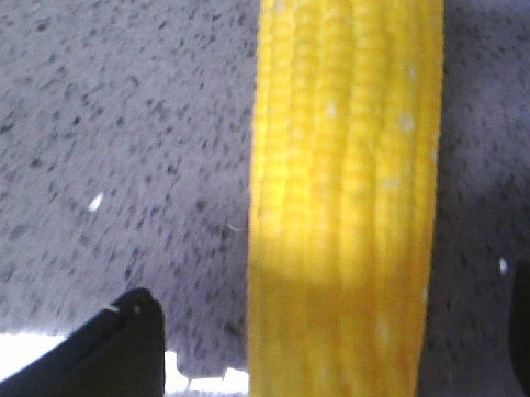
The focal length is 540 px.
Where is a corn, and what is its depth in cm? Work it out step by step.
Location: (346, 168)
Edges: (250, 185), (436, 193)
Apparent size = √((436 − 250)² + (193 − 185)²) = 186 px
True size ≈ 4.8 cm
Distance = focal length × true size / apparent size = 540 × 4.8 / 186 = 13.9 cm
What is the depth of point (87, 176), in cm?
16.8
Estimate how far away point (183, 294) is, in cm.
16.7
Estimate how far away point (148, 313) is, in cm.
10.7
